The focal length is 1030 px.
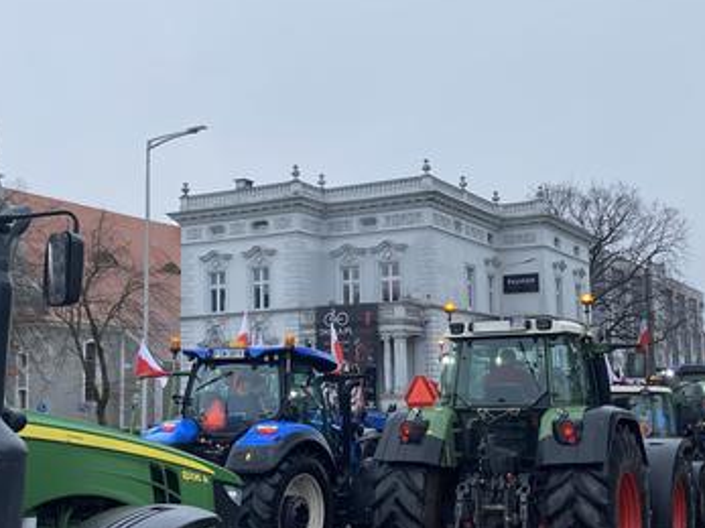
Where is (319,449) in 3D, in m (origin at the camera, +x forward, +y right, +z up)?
(10.75, -0.34, -1.95)

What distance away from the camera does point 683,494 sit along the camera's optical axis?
10.7m

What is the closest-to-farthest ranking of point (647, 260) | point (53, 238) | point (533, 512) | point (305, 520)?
point (53, 238) < point (533, 512) < point (305, 520) < point (647, 260)

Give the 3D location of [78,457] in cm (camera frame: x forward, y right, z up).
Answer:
(460, -122, -87)

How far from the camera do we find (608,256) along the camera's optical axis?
192ft

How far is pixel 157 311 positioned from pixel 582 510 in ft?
172

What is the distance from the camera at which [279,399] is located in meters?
11.2

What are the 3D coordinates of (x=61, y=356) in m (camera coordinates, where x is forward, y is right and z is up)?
(34.07, -9.56, -3.06)

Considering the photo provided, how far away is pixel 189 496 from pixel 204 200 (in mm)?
59580

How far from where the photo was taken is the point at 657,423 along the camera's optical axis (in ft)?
48.7

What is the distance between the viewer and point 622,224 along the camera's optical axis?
5841cm

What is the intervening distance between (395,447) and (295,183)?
5352 centimetres

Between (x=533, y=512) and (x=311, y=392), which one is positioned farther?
(x=311, y=392)

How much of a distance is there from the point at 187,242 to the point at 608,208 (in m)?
25.4

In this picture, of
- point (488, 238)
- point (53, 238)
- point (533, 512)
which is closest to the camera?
point (53, 238)

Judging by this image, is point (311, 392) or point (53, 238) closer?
point (53, 238)

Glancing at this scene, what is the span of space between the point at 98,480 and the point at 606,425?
5096 millimetres

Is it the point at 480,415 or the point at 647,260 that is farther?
the point at 647,260

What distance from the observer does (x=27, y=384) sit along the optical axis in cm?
4542

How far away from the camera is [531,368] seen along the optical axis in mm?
9614

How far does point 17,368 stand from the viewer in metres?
32.8

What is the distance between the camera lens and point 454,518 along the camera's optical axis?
909 centimetres

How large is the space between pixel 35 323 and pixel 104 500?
83.2ft
